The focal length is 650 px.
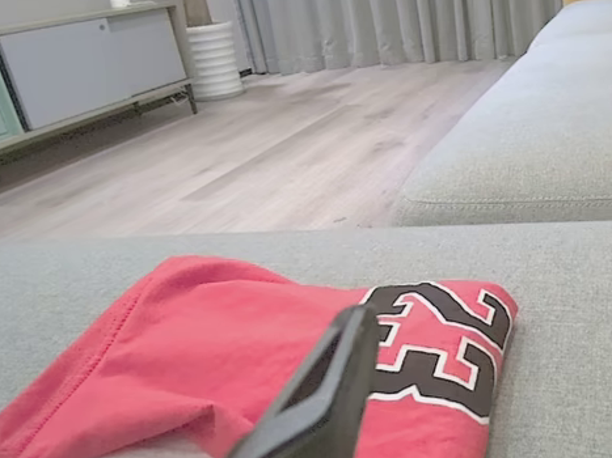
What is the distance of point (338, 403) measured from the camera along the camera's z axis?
0.090 m

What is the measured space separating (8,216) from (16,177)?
1.753 feet

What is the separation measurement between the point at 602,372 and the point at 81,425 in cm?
21.3

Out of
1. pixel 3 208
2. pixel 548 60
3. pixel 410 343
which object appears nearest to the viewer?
pixel 410 343

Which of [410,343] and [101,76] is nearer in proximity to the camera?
[410,343]

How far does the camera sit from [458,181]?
2.215ft

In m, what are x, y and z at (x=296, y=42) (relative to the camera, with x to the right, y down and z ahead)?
(-0.034, -1.103, 4.075)

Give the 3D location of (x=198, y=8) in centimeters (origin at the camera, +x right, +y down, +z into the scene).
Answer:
(-49.7, -108.8, 354.7)

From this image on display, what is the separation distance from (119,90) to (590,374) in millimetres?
2824

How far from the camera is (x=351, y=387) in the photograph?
94 millimetres

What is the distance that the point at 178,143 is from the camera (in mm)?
2753

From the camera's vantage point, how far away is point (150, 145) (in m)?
2.789

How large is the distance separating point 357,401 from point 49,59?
2.705 m

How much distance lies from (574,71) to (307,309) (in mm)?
860

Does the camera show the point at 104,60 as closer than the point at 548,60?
No

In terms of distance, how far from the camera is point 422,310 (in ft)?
0.940

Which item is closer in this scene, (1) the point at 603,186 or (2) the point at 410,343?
(2) the point at 410,343

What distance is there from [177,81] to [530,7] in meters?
1.822

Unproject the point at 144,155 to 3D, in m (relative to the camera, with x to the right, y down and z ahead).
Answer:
(-0.564, -0.267, 2.669)

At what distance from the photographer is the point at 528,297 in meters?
0.339

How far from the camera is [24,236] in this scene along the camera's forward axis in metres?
1.968

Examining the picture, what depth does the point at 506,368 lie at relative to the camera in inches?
11.20

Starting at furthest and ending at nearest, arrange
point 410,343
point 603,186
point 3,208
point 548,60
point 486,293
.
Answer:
point 3,208 > point 548,60 > point 603,186 > point 486,293 > point 410,343
